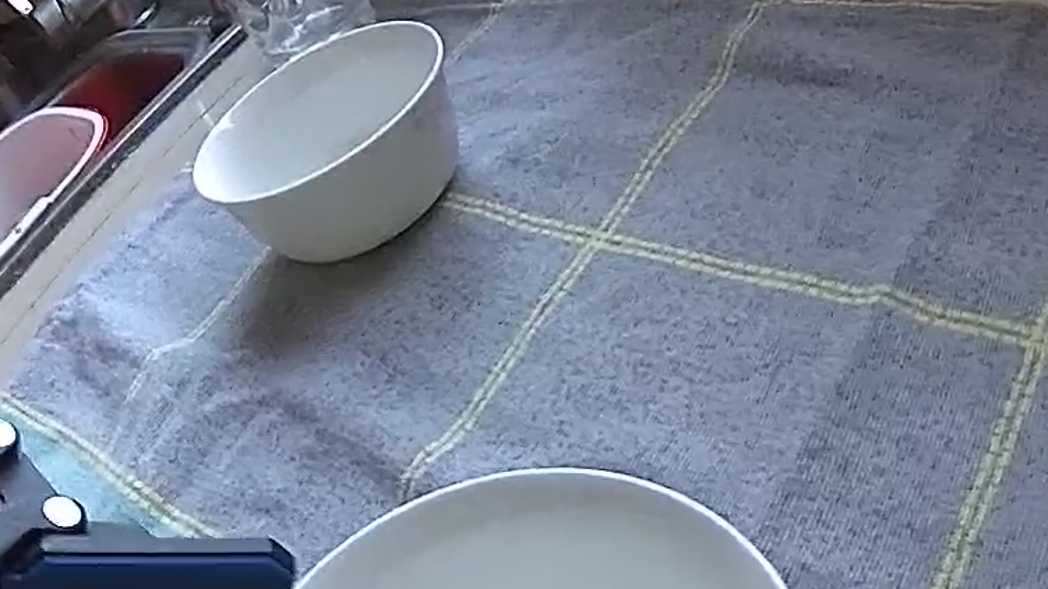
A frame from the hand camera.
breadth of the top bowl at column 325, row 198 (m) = 0.088
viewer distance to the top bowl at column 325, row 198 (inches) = 13.8
